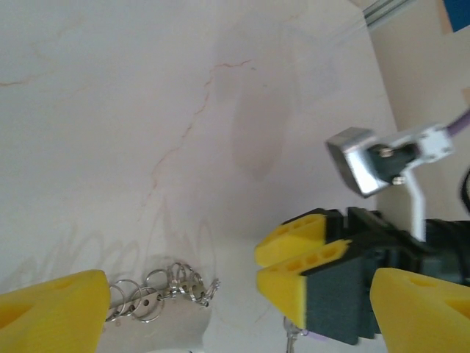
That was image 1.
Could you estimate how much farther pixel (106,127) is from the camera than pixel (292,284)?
~1.6 inches
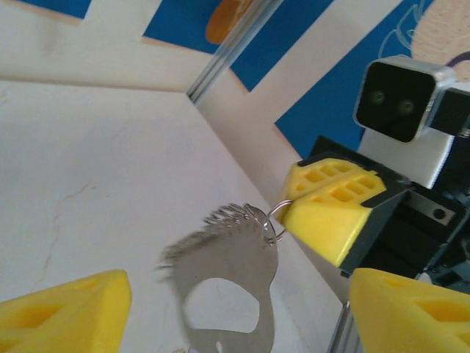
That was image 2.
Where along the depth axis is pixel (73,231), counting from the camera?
~15.3 inches
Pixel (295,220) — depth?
~5.4 inches
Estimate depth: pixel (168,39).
~25.1 inches
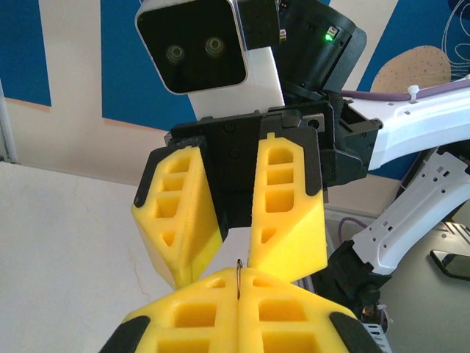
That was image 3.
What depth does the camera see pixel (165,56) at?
~5.3 inches
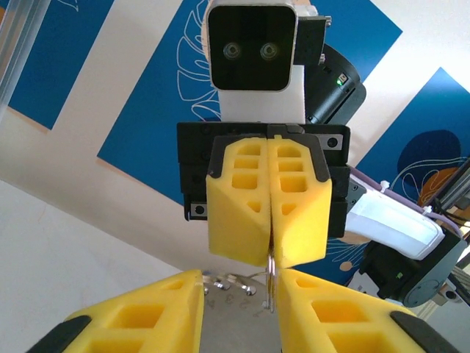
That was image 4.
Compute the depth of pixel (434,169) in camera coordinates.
~29.1 inches
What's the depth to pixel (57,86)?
~24.4 inches
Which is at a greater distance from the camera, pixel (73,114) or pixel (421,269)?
pixel (73,114)
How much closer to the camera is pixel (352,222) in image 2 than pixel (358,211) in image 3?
26.7 inches
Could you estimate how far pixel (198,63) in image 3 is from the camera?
~5.4 inches
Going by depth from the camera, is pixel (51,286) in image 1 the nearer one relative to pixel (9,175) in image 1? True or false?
true
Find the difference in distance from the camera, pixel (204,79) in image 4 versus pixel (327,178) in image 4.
~20.4 inches
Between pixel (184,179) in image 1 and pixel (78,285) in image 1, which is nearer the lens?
pixel (78,285) in image 1
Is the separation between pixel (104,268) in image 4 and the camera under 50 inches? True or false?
true
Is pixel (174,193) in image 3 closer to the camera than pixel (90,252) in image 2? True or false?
true
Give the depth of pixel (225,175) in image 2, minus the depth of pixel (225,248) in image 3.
4.3 inches
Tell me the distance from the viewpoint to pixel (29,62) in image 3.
~23.3 inches
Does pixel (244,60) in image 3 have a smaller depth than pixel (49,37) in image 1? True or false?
true
